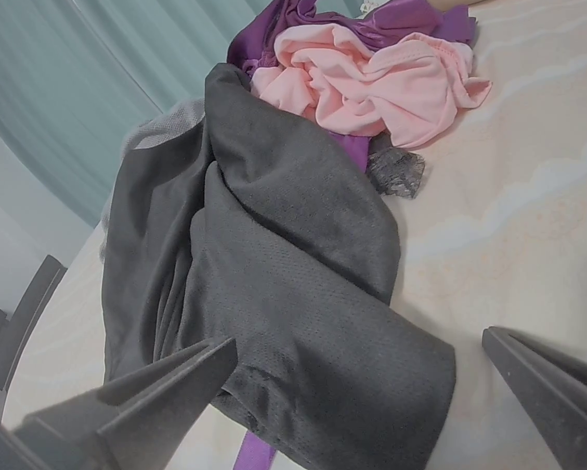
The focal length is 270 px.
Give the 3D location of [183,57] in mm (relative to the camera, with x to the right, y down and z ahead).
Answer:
(-641, -930, 1270)

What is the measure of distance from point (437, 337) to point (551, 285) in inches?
1.75

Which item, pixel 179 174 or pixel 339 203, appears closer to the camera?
pixel 339 203

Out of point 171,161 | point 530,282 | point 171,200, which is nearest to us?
point 530,282

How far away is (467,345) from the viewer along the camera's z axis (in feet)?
0.248

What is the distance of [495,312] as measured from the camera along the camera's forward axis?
0.243ft

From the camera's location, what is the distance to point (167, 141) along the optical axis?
287mm

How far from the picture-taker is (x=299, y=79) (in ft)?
0.643

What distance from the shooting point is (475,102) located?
13.3 centimetres

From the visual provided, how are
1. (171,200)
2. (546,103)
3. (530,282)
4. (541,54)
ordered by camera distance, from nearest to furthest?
(530,282) → (546,103) → (541,54) → (171,200)

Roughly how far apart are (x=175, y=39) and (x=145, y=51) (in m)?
0.205

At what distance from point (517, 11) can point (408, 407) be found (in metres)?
0.396

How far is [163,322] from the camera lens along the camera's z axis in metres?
0.184

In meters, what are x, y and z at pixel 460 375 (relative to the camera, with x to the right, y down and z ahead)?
(0.051, 0.047, 0.072)

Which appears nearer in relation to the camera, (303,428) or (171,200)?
(303,428)

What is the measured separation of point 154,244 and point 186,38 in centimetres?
146.4

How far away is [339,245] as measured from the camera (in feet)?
0.426

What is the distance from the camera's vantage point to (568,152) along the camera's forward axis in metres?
0.079

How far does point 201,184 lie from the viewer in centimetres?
24.7

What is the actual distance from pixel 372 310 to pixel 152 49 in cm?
174.7

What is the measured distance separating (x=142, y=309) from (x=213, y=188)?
108mm

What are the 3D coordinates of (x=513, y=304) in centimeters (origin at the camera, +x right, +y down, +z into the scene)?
(7.2, 2.6, 7.1)

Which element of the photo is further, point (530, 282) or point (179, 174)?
point (179, 174)
